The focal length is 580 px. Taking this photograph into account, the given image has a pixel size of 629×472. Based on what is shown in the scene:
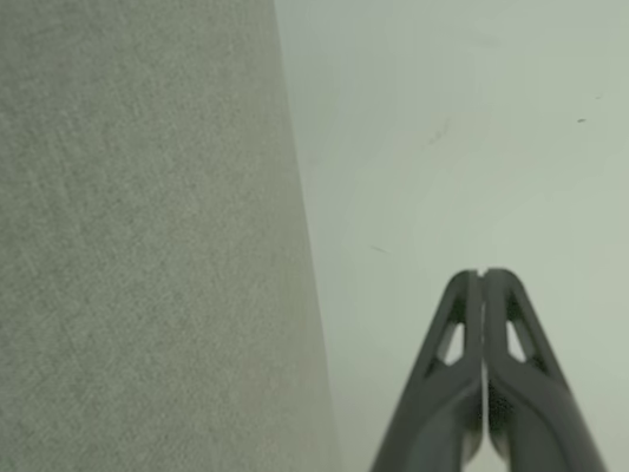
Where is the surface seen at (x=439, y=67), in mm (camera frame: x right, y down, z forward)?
(127, -178, 592)

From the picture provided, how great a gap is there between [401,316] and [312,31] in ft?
1.24

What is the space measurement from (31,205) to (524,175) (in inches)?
21.55

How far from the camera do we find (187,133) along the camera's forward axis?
24.7cm

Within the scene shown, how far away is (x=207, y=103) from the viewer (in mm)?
265

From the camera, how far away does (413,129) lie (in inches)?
25.00

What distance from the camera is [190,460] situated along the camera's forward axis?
0.25m

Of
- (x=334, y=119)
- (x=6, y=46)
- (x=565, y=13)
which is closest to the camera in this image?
(x=6, y=46)

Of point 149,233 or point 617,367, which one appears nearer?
point 149,233

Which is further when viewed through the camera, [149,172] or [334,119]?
[334,119]

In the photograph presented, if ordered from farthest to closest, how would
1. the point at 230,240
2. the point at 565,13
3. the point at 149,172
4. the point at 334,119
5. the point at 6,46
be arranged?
the point at 334,119
the point at 565,13
the point at 230,240
the point at 149,172
the point at 6,46

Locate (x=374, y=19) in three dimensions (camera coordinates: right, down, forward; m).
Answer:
(0.058, -0.222, 0.585)

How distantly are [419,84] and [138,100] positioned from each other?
0.44 m

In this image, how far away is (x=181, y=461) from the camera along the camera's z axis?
0.24 m

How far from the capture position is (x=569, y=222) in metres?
0.64

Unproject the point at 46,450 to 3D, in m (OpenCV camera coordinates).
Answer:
(-0.071, 0.058, 0.184)

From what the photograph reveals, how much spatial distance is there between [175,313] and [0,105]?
0.326 ft

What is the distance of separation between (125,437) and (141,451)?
1.2cm

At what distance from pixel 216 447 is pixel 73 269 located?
0.12 meters

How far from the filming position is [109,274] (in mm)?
205

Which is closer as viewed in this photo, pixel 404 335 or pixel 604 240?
pixel 604 240

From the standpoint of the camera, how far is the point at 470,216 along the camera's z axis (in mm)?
670

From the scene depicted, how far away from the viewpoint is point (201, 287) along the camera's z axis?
0.26 m
